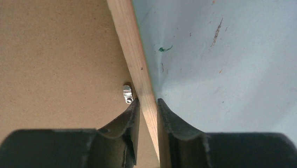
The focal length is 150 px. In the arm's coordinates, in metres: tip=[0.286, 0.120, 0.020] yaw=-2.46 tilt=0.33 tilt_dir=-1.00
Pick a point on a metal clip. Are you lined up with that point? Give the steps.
Metal clip: at (128, 93)
Where the gripper would land: (148, 101)
Offset right in the picture ≈ -0.019 m
Offset up in the picture ≈ 0.008 m
Picture right, in the arm's axes = (cos(yaw), sin(yaw)) = (cos(-2.46), sin(-2.46)) = (-0.777, -0.630)
Picture up, in the arm's axes = (-sin(yaw), cos(yaw)) = (0.630, -0.777)
Move = offset right × picture right + offset up × picture up = -0.019 × (-0.777, -0.630) + 0.008 × (0.630, -0.777) = (0.020, 0.006) m
Goal = tip + move = (0.286, 0.120) + (0.020, 0.006) = (0.306, 0.126) m
Length of the move = √(0.020² + 0.006²) = 0.021 m
Lined up (within 0.02 m)? 0.021 ≥ 0.02, so no
